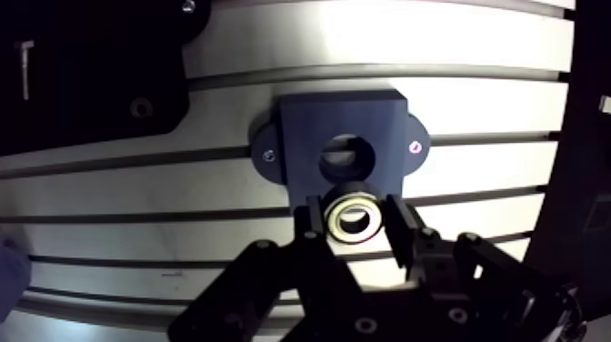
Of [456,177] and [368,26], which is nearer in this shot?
[368,26]

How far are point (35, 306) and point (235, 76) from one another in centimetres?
37.2

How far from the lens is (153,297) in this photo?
30.6 centimetres

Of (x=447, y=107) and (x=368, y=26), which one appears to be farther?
(x=447, y=107)

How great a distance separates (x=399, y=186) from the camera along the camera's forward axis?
218mm

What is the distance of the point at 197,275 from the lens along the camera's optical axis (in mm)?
288

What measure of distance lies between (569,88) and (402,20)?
0.512 ft

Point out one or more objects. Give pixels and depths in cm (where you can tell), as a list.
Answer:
- housing [305, 123]: 19.9 cm
- round bore [347, 161]: 23.0 cm
- shiny metal ring bearing [353, 218]
- black plate [90, 72]: 19.7 cm

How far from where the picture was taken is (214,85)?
8.63 inches

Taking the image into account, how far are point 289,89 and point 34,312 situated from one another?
39.8cm

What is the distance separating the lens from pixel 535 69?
207 mm

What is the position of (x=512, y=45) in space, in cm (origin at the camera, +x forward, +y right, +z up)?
(19.5, 15.2, 8.9)

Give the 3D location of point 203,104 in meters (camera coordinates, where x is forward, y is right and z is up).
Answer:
(0.219, -0.058, 0.046)

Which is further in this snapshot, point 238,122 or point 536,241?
point 536,241

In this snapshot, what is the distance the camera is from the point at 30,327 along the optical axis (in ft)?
1.09

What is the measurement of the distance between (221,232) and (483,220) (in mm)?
217

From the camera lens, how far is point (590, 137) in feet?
0.72

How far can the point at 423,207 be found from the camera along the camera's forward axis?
0.26 m
